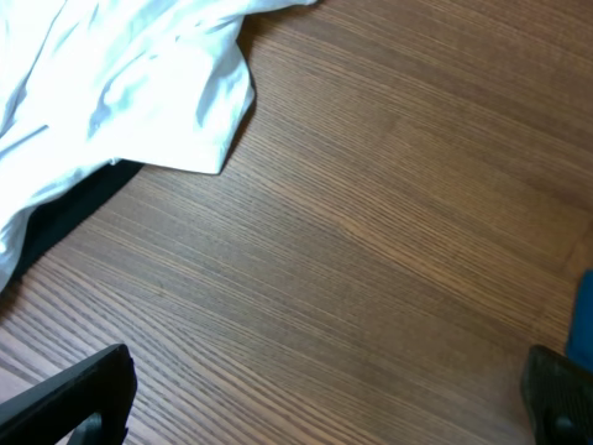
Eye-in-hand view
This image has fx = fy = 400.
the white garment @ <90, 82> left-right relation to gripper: left
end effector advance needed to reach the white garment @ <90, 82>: 22 centimetres
